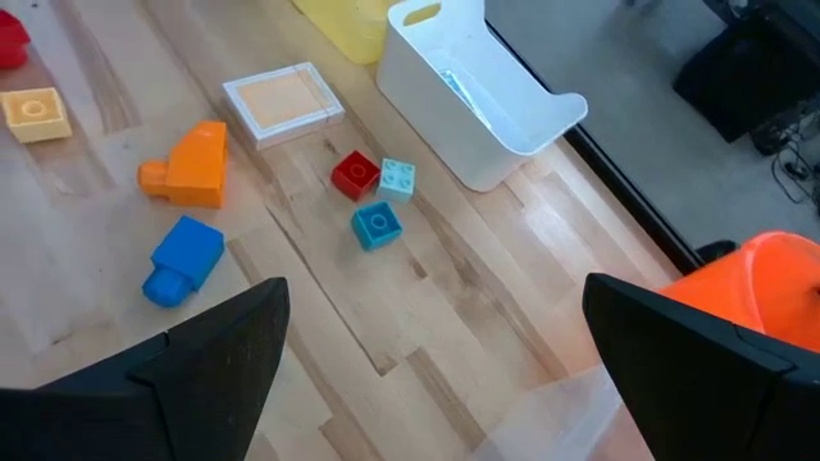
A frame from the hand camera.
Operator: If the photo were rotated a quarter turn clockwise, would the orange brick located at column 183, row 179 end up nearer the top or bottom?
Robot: top
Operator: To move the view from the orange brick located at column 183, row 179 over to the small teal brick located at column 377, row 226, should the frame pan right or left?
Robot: right
